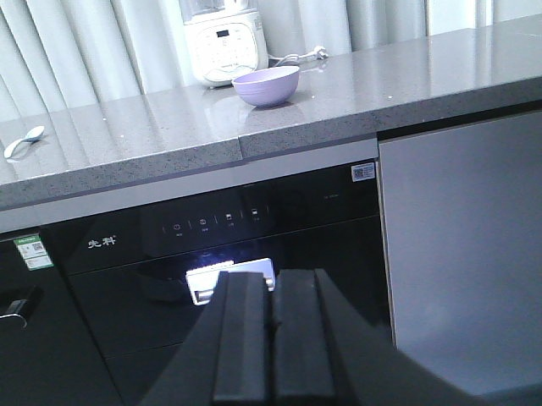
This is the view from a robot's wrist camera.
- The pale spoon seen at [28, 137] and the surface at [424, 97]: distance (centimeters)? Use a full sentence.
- A straight line from the pale spoon seen at [28, 137] to the surface at [424, 97] would be 80.4 cm long.
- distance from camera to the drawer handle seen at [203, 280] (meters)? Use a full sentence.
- The drawer handle seen at [203, 280] is at a depth of 0.797 m.
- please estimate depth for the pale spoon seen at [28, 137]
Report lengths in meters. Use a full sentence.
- Looking through the camera, the pale spoon seen at [28, 137] is about 0.913 m away.
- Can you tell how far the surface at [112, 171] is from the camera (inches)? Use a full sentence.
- The estimated depth of the surface at [112, 171] from the camera is 27.0 in.
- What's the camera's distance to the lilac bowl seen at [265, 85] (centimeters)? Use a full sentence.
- In this image, the depth of the lilac bowl seen at [265, 85] is roughly 76.1 cm.
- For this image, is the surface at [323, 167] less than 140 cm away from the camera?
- yes
